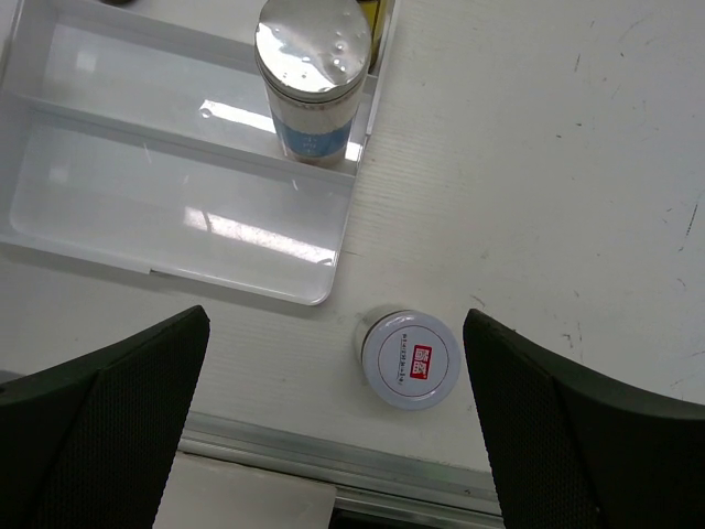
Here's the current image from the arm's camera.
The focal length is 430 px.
How far across, left or right, is the white tray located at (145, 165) from the jaws? Give it in millimetres. A rough figure will do. Digits only. Count left as positive.
+163
How far must the end effector move forward until its tips are level with the whitish silver-lidded cylinder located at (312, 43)? Give it in millimetres. A rough figure will do. Digits only.
134
How deep is the white tray relative to the fingertips, in the gripper's pointing direction? Give it in millimetres. A rough figure will do. Digits only.
203
